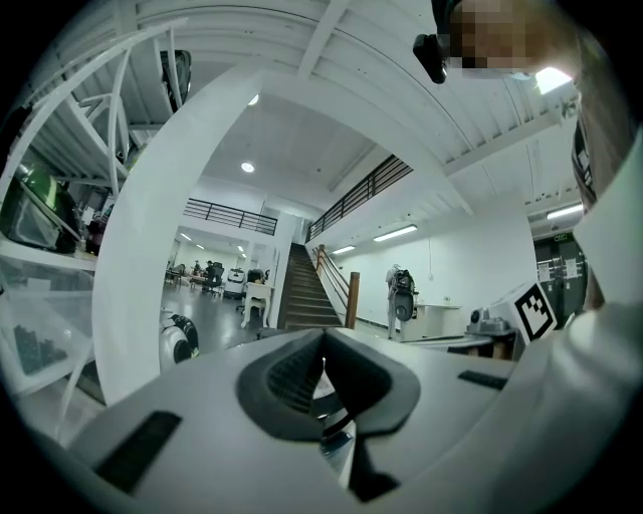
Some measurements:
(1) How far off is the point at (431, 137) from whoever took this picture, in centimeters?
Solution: About 124.8 cm.
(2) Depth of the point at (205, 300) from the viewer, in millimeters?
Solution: About 3397 mm.
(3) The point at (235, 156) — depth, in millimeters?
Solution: About 5046 mm.
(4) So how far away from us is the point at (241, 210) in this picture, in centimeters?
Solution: About 588.8 cm.
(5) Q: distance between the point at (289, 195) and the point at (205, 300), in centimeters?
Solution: About 533.7 cm.
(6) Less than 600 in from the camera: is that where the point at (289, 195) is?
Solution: Yes.
